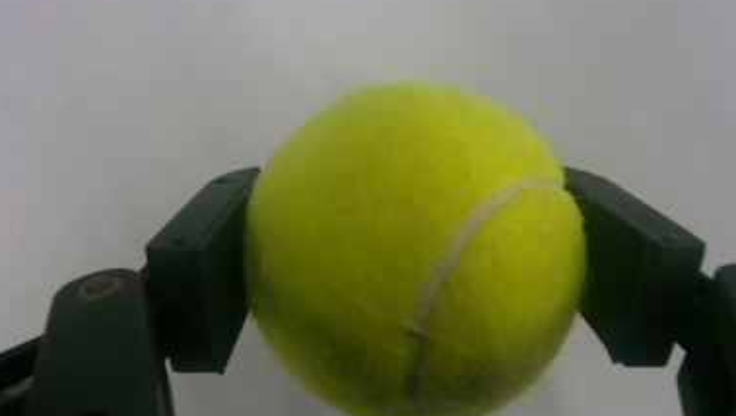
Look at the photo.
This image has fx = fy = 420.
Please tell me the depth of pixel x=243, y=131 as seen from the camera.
The camera is 15cm from pixel x=243, y=131.
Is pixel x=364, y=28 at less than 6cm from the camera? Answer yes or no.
no
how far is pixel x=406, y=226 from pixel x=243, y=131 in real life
I'd say 10cm.
